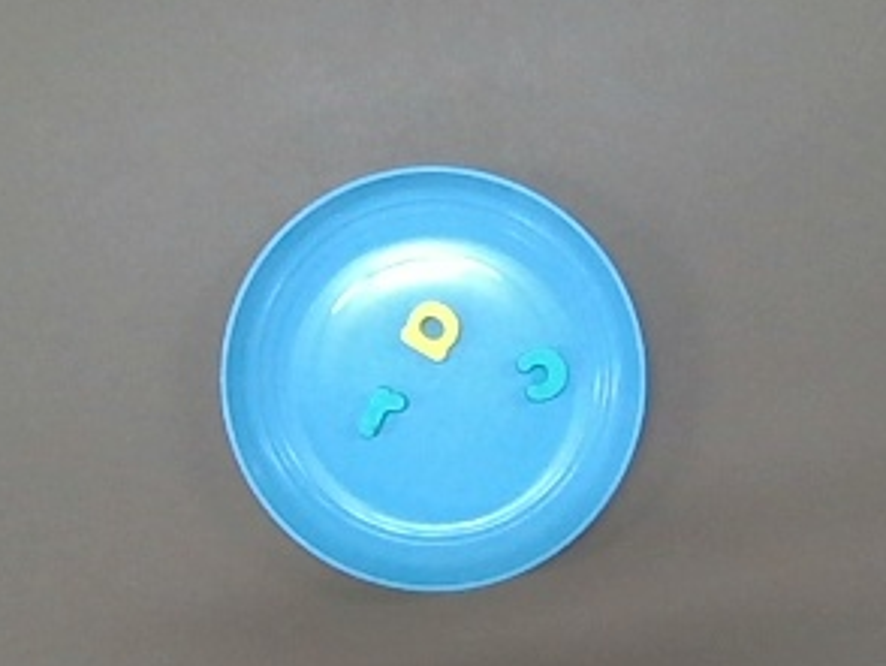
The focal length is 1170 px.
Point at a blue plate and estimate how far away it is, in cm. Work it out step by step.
Location: (432, 354)
Edges: (224, 379), (643, 379)
Size in the image = 643 - 224 = 419 px
True size ≈ 19.5 cm
Depth = focal length · true size / size in the image = 1170 · 19.5 / 419 = 54.5 cm
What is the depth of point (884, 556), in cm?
57.3
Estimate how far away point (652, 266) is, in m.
0.556
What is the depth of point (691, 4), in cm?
53.7
